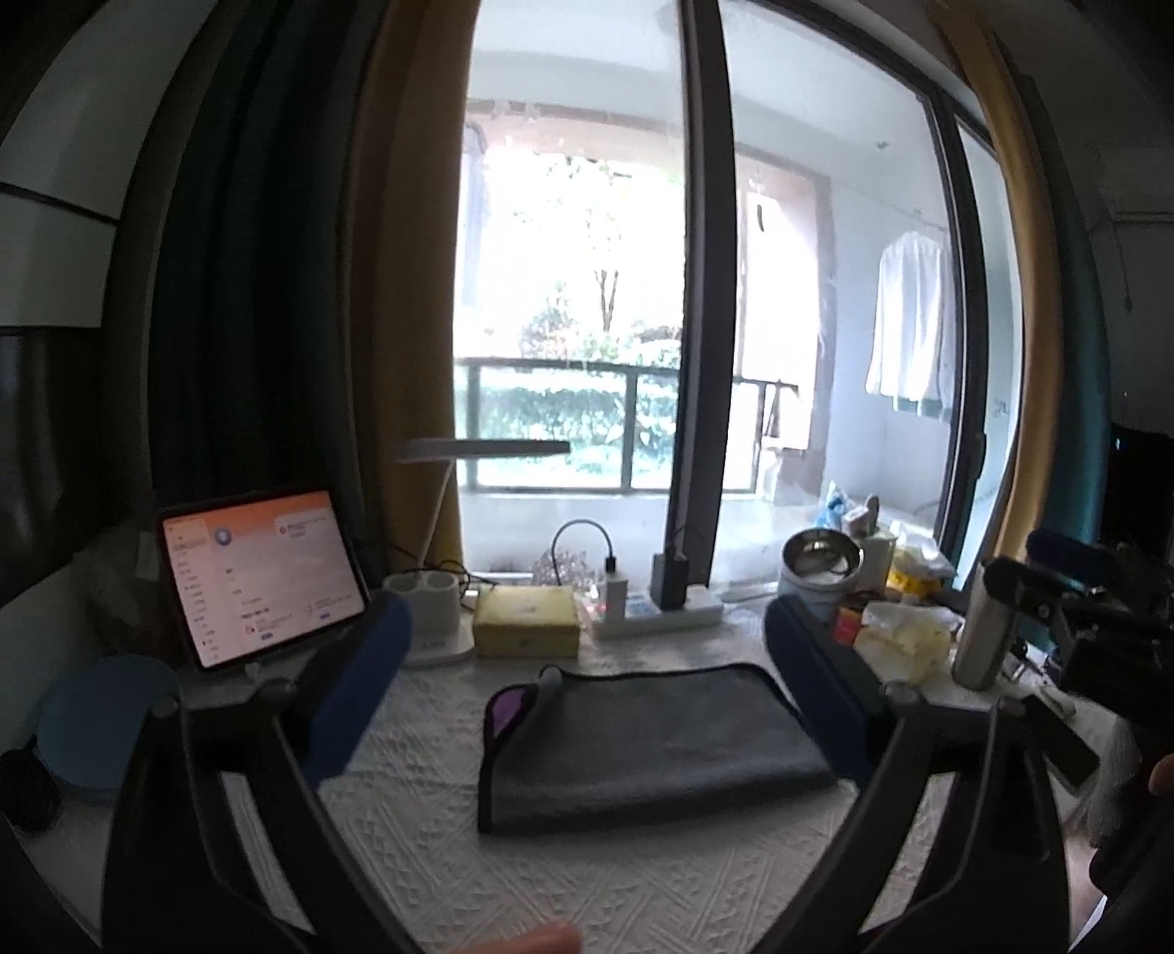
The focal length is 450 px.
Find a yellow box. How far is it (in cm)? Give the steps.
Position in the image: (525, 624)
Edges: (473, 622), (579, 622)
Apparent size = 579 - 473 = 106 px
Real size ≈ 11.6 cm
Distance from the camera = focal length · real size / apparent size = 450 · 11.6 / 106 = 49.2 cm
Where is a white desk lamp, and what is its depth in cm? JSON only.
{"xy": [441, 587], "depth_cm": 51.0}
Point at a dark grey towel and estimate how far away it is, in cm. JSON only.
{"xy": [646, 741], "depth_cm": 34.5}
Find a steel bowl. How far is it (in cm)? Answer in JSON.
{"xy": [819, 558], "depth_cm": 56.7}
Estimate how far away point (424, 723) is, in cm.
34.9
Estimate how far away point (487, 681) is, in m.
0.43
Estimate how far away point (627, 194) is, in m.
0.63
